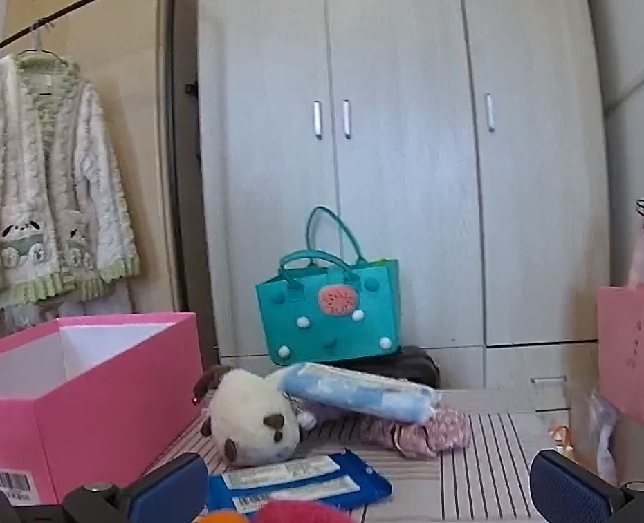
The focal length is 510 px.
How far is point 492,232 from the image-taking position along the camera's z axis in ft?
4.117

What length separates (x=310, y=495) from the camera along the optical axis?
1.113ft

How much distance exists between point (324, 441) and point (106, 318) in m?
0.310

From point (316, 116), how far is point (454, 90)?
1.164ft

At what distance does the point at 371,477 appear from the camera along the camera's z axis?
361 mm

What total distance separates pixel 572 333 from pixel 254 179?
92.8cm

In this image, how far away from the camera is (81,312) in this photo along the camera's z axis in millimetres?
1421

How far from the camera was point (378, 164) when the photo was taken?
1.282 metres

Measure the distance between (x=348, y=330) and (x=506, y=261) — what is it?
0.454 metres

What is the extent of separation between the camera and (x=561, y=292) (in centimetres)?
124.0

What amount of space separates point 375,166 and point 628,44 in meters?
0.717

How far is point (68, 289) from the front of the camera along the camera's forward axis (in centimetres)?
122.2

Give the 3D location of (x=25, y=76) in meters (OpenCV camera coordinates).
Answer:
(-0.782, -0.516, 1.139)

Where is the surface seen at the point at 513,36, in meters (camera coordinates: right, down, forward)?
(0.482, -0.610, 1.204)

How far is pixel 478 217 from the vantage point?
1.257m

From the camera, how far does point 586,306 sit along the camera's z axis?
1231 mm

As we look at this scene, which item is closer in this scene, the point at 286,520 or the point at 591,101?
the point at 286,520

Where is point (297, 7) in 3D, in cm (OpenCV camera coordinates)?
(-7.8, -69.1, 127.8)

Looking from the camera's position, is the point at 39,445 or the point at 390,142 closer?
the point at 39,445

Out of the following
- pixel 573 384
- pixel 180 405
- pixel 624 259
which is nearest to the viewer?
pixel 180 405

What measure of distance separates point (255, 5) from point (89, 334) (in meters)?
1.066

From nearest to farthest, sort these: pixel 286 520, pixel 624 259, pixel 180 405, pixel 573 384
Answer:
pixel 286 520 → pixel 180 405 → pixel 624 259 → pixel 573 384
